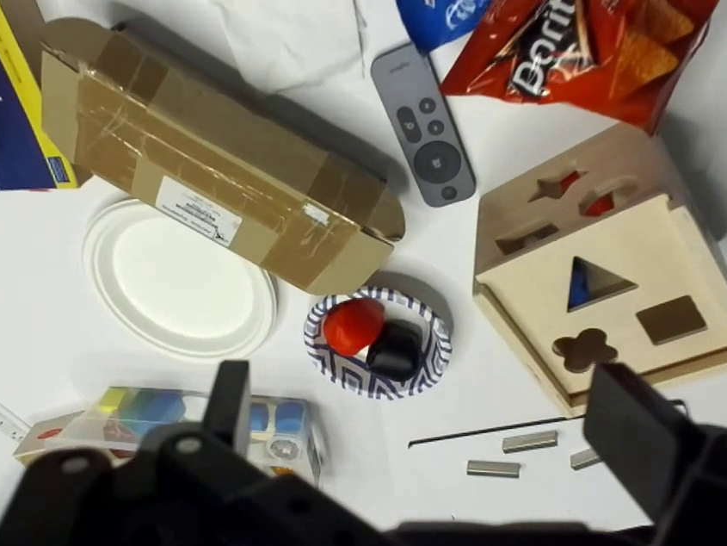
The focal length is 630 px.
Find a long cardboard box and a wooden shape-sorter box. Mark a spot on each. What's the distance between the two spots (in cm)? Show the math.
Long cardboard box: pixel (224, 155), depth ≈ 49.0 cm
Wooden shape-sorter box: pixel (612, 284), depth ≈ 43.8 cm
Difference in the image plane ≈ 29.3 cm
Depth difference = 49.0 - 43.8 = 5.2 cm
Total distance = sqrt(difference in the image plane^2 + depth difference^2) = sqrt(29.3^2 + 5.2^2) = 29.8 cm
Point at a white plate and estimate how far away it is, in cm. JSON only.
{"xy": [181, 276], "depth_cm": 69.2}
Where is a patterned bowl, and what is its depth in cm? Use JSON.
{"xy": [336, 366], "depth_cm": 68.4}
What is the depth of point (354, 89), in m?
0.513
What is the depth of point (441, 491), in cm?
83.5
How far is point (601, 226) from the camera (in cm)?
40.0
